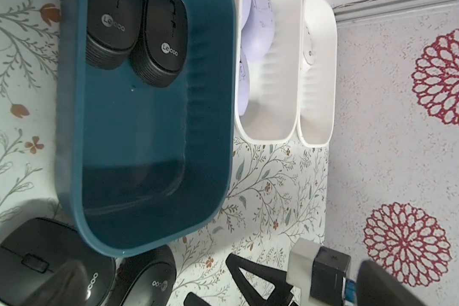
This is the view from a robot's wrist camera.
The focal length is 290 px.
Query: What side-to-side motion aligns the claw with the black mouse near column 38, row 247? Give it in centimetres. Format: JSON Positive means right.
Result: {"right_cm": -13.4}
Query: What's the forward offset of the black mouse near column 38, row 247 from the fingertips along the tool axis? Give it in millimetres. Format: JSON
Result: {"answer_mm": 80}
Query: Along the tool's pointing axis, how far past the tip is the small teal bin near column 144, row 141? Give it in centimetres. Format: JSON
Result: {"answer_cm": 18.4}
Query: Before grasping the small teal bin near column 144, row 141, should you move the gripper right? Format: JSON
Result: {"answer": false}
